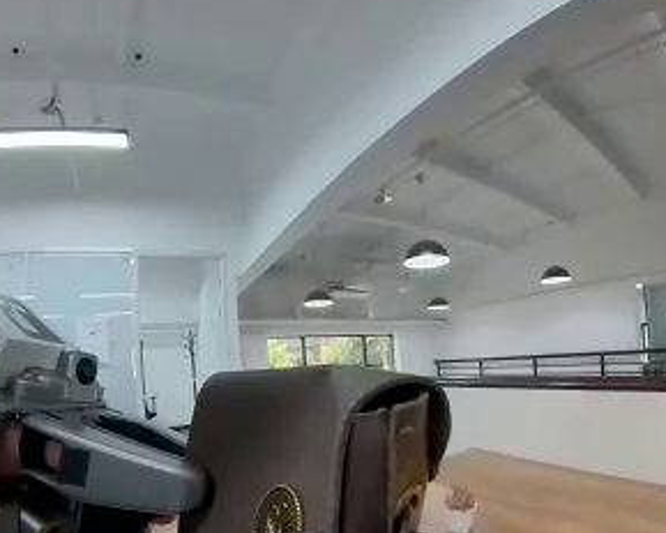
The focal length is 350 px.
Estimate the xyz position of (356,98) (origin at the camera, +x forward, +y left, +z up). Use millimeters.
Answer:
(2106, -119, 1019)

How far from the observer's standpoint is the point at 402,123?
1.656 metres

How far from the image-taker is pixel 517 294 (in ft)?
18.879

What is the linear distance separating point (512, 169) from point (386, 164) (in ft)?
10.798

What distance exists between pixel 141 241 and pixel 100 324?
950mm

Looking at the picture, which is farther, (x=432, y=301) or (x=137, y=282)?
(x=432, y=301)

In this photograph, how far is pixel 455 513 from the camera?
1.588 ft

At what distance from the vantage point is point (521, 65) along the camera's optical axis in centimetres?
122.2

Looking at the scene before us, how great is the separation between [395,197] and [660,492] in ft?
15.506

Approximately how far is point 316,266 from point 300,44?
154.08 inches

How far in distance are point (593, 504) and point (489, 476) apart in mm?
289

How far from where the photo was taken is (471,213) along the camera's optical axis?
5387 mm

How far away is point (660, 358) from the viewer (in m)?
4.030

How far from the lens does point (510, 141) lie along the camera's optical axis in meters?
3.956

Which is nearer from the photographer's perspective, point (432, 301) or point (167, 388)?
point (167, 388)

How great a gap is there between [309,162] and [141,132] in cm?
207.6

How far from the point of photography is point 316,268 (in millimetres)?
6266

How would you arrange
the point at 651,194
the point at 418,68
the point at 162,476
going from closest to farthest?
the point at 162,476
the point at 418,68
the point at 651,194

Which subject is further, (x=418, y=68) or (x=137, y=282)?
(x=137, y=282)

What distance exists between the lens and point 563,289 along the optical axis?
5353 millimetres

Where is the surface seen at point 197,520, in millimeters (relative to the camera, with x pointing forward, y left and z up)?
(139, 73, -120)

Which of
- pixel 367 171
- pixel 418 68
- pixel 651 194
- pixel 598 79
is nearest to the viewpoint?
pixel 418 68

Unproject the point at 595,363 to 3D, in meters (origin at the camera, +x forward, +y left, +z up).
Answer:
(4.742, -4.462, -1.432)
